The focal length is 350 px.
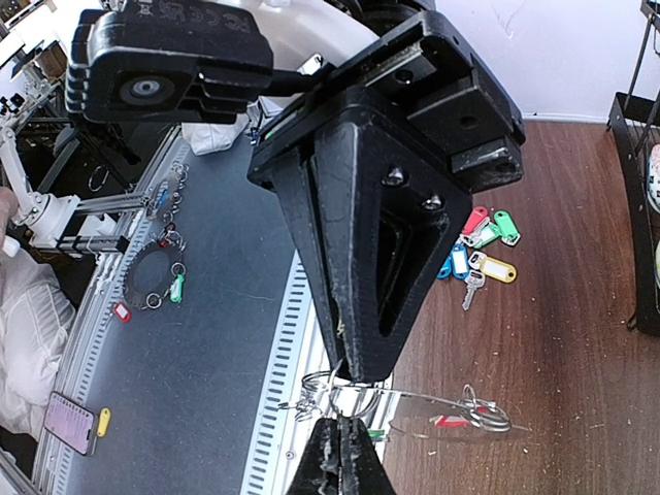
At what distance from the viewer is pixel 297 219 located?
0.374 ft

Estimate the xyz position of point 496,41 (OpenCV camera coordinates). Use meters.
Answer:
(0.274, -0.342, 0.481)

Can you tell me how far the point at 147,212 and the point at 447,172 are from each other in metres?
0.679

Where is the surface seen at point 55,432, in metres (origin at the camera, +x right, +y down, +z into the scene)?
(-0.490, 0.331, 0.415)

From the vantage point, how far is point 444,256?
121 mm

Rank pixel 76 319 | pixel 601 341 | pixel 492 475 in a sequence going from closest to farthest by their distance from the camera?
pixel 492 475
pixel 601 341
pixel 76 319

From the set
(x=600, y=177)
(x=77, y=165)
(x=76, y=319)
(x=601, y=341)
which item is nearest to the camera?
(x=601, y=341)

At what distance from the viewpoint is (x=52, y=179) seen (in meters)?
2.321

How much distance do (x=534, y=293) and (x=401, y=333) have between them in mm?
345

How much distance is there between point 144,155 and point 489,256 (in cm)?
239.7

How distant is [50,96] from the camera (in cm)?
209.5

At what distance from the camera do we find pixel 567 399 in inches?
11.79

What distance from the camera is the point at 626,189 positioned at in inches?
14.83

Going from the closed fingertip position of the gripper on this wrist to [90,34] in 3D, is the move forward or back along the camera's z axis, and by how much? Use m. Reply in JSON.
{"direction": "back", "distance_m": 0.038}

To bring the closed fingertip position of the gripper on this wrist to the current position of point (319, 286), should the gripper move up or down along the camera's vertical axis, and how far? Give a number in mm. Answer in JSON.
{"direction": "up", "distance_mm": 42}

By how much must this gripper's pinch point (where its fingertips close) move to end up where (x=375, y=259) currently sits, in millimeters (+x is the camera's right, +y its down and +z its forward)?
(10, -50, 9)

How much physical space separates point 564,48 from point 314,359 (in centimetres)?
63.0

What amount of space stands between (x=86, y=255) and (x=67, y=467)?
0.454 metres

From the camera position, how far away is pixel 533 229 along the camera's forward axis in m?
0.419

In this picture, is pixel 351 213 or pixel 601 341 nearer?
pixel 351 213

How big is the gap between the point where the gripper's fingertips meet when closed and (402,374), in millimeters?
303

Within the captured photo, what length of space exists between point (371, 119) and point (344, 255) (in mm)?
39

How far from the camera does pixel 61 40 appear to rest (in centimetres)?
199.8

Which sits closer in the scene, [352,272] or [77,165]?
[352,272]

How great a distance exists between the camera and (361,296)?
0.099 meters

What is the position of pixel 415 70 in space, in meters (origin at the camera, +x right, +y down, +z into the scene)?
(0.024, -0.051, 0.094)

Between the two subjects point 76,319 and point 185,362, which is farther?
point 76,319
